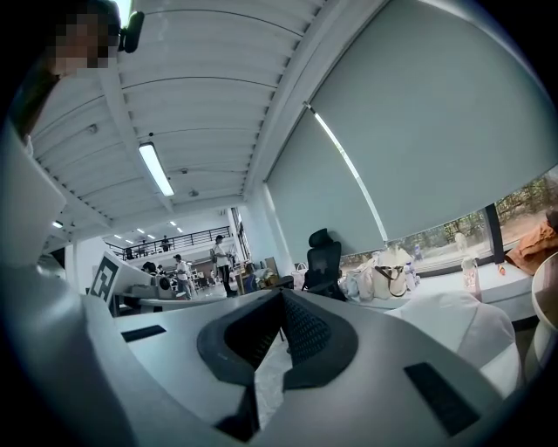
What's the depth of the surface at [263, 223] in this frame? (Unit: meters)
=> Its depth is about 2.807 meters.
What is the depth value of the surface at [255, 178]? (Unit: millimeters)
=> Its depth is about 2825 millimeters.
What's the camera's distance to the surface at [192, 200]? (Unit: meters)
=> It's roughly 2.973 meters from the lens.
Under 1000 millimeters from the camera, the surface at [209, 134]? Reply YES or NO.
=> NO
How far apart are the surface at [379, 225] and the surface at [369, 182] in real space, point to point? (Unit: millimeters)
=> Looks like 380 millimeters.
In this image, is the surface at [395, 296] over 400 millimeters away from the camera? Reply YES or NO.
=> YES
